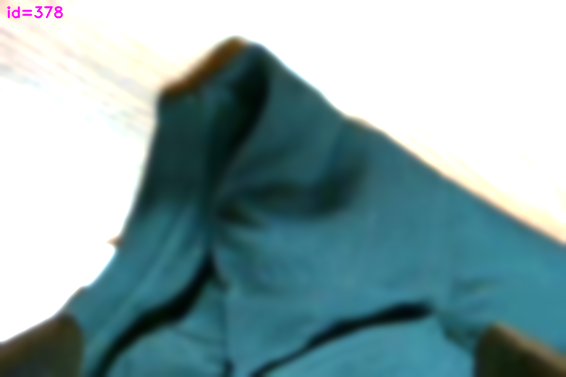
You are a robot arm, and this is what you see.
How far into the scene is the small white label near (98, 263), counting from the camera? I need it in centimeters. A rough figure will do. roughly 20 cm
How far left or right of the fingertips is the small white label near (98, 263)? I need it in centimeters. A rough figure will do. left: 9 cm
